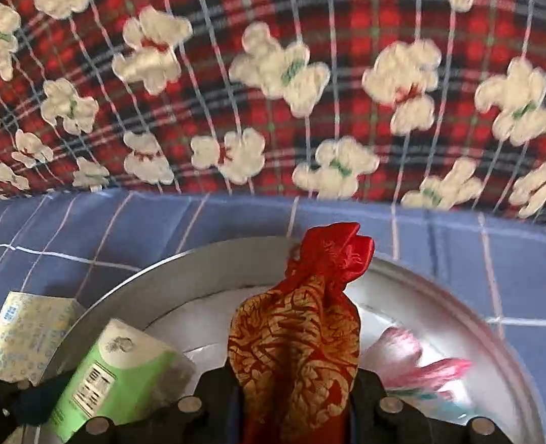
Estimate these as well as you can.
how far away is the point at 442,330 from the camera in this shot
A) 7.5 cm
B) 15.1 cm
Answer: B
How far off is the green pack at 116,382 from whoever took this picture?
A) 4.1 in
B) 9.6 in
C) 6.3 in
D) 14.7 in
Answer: A
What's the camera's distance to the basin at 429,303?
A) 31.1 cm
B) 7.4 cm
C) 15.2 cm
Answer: C
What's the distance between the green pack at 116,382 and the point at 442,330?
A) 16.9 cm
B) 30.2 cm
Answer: A
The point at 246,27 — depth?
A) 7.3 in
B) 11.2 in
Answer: A
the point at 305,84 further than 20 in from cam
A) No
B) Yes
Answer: A
